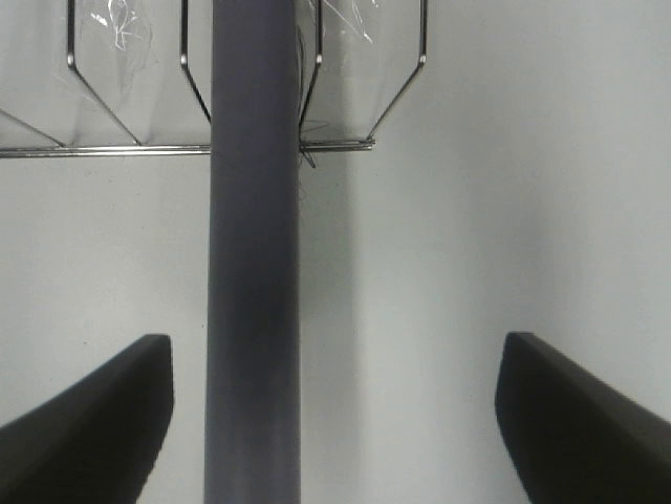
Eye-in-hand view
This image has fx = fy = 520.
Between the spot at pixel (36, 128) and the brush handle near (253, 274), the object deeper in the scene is the spot at pixel (36, 128).
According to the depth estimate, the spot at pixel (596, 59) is 28.0 centimetres from the camera.
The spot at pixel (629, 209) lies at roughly 28.4 centimetres from the camera.
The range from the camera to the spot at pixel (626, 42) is 28.1 centimetres.
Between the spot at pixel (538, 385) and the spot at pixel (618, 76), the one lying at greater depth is the spot at pixel (618, 76).
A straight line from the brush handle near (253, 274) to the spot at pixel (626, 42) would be 24.7 centimetres long.
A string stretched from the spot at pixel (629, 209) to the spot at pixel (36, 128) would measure 30.3 centimetres.
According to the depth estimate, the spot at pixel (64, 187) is 25.1 centimetres from the camera.
